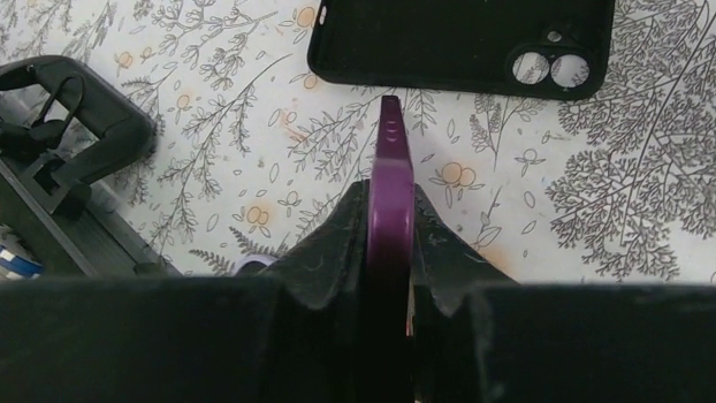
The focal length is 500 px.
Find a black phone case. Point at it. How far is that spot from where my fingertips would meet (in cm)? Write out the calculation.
Where the fingertips would meet: pixel (391, 194), depth ≈ 14.9 cm
Black phone case: pixel (461, 17), depth ≈ 25.0 cm
Forward = object depth − fingertip depth = 25.0 − 14.9 = 10.1 cm
Right of the fingertips ≈ 3.4 cm
Down from the fingertips ≈ -7.6 cm
Straight-line distance = √(forward² + right² + down²) = √(10.1² + 3.4² + (-7.6)²) = 13.1 cm
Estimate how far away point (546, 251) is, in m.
0.21
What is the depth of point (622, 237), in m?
0.20
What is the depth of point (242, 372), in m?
0.03
